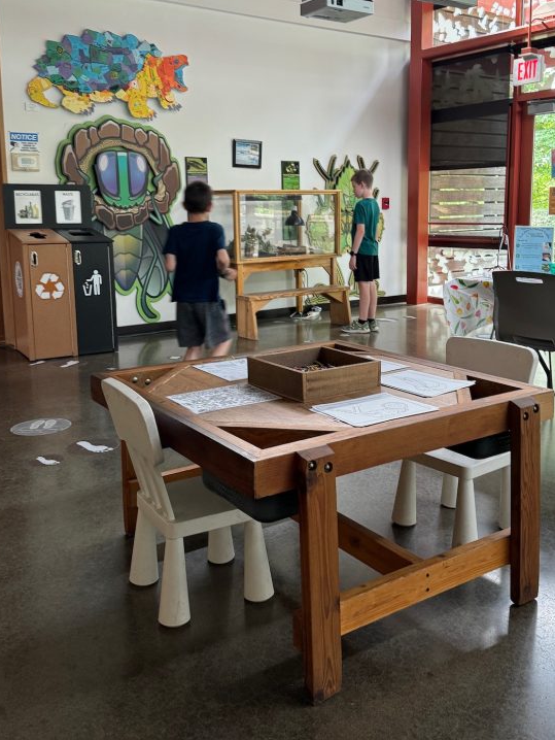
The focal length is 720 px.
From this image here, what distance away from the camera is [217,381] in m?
2.48

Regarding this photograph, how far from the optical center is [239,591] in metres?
2.49

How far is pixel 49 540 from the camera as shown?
2889mm

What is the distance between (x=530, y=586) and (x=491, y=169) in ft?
22.3

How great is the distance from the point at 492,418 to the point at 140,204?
18.3 feet

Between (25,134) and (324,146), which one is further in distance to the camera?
(324,146)

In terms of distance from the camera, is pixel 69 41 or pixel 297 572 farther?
pixel 69 41

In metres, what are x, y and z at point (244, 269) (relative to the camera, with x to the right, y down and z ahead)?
(-0.33, -1.01, 7.15)

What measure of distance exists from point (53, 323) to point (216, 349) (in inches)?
81.5

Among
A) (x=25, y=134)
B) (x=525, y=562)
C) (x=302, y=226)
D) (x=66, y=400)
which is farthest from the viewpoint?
(x=302, y=226)

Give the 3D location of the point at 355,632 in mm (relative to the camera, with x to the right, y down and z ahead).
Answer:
(242, 803, 2280)

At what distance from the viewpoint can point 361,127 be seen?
28.1 feet

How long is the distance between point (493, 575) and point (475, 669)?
57 cm

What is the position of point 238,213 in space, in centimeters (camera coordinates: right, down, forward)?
(-39, -157, 711)

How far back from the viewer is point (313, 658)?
1.89 metres

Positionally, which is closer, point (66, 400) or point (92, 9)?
point (66, 400)

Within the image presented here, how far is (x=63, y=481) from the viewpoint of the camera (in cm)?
347

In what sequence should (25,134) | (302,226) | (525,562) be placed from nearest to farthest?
1. (525,562)
2. (25,134)
3. (302,226)

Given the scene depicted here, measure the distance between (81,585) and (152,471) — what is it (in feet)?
2.19

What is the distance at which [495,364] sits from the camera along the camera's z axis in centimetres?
275

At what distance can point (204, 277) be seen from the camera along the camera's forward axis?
4.30 meters

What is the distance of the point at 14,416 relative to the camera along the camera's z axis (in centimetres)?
452

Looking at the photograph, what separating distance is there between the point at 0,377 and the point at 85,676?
3.88 meters
